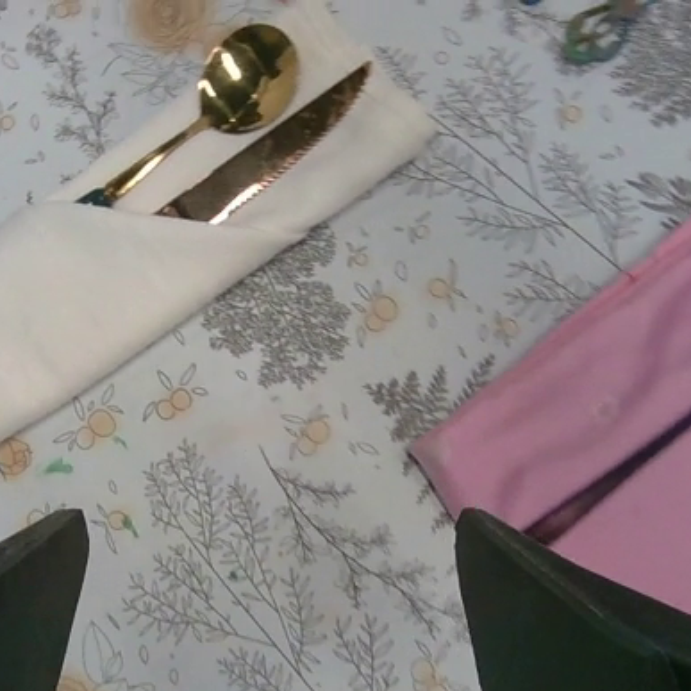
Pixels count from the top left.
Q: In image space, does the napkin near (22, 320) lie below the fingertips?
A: No.
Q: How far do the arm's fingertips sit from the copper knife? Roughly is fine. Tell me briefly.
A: I'd put it at 200 mm.
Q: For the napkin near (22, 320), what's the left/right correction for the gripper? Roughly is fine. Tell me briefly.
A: 105 mm left, approximately.
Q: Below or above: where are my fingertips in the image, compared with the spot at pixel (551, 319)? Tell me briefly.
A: The fingertips appear below the spot at pixel (551, 319) in the image.
